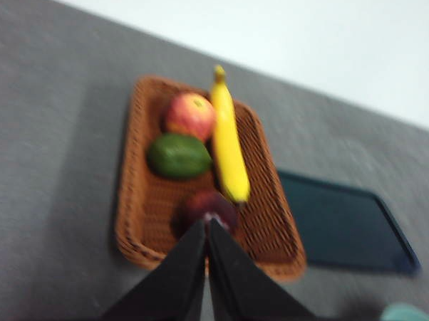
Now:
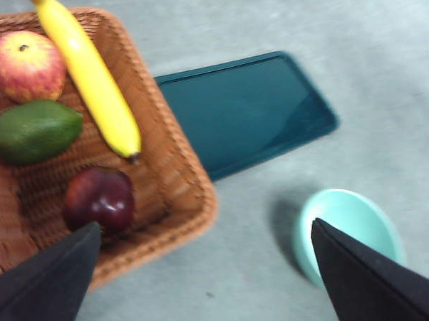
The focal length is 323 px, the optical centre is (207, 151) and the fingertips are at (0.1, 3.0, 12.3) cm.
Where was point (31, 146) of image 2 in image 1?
[176, 161]
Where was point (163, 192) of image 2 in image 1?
[250, 244]
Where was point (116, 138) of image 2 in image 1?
[232, 183]
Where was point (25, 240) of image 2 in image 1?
[140, 227]
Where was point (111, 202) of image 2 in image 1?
[220, 219]
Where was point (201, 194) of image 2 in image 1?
[292, 249]
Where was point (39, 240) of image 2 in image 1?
[146, 233]
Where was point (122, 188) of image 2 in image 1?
[232, 215]
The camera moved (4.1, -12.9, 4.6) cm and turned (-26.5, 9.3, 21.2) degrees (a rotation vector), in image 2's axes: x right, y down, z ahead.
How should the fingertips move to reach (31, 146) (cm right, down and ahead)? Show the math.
Match in image 1: (176, 161)
Lens distortion: small
With the camera's turn undone = (176, 161) rotated by (26.5, -9.3, -21.2) degrees = (93, 27)
Shift in y = 27 − 146 = -119 px
Pixels from centre = 27 − 151 = -124 px
Depth = (focal length × move down − pixels from centre × move ahead) ÷ shift = (323 × (-12.9) − (-124) × 4.6) ÷ (-119) = (-4166.7 − (-570.4)) ÷ (-119) = -3596.3 ÷ (-119) = 30.2 cm
Right of the camera ≈ -16.2 cm
Down from the camera ≈ -0.5 cm
From the fingertips = (right, down, depth) − fingertips = (-16.2, -0.5, 30.2) − (0.1, 3.0, 12.3) = (-16.3, -3.5, 17.9) cm
Would the fingertips close on that exact spot? no
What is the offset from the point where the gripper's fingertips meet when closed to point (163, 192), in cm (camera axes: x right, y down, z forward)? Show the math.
Match in image 1: (250, 244)
Lens distortion: small
With the camera's turn undone = (250, 244) rotated by (26.5, -9.3, -21.2) degrees = (200, 83)
Shift in y = 83 − 192 = -109 px
Pixels from centre = 83 − 151 = -68 px
Depth = (focal length × move down − pixels from centre × move ahead) ÷ shift = (323 × (-12.9) − (-68) × 4.6) ÷ (-109) = (-4166.7 − (-312.8)) ÷ (-109) = -3853.9 ÷ (-109) = 35.4 cm
Right of the camera = (x − centre x) × depth ÷ focal length = (163 − 207) × 35.4 ÷ 323 = -4.8 cm
Down from the camera = (y − centre y) × depth ÷ focal length = (192 − 151) × 35.4 ÷ 323 = 4.5 cm
From the fingertips = (right, down, depth) − fingertips = (-4.8, 4.5, 35.4) − (0.1, 3.0, 12.3) = (-4.9, 1.5, 23.1) cm
Would the fingertips close on that exact spot? no
